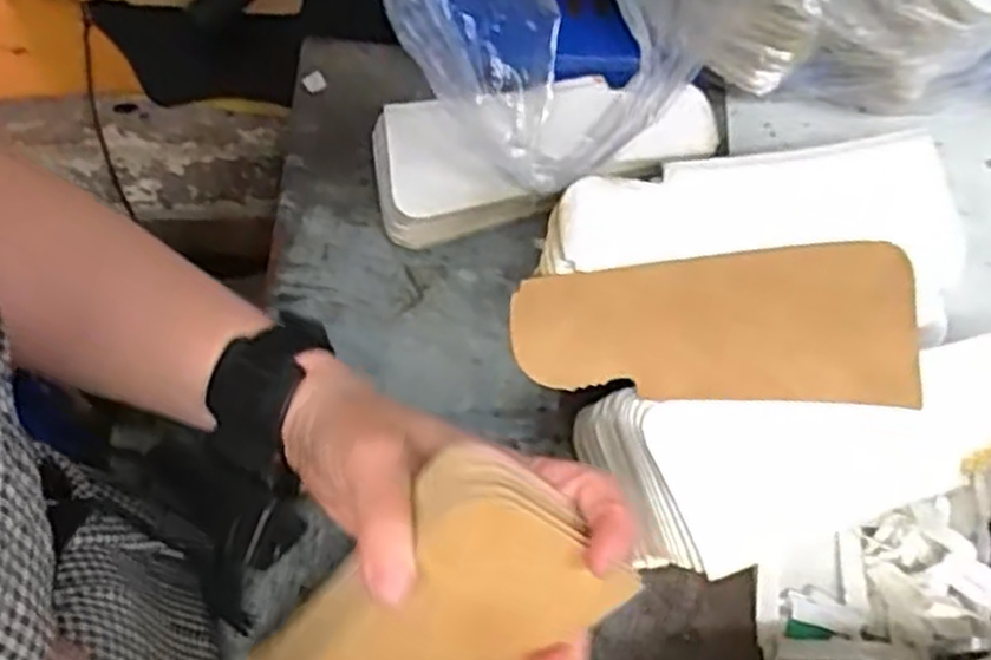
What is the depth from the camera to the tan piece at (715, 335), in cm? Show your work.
Edge pixels: (510, 323), (917, 323)
Physical span across the line of sight: about 18.0 cm
Apparent span = 917 - 510 = 407 px
Focal length: about 890 px
Distance = focal length * physical span / apparent span = 890 * 18.0 / 407 = 39.4 cm
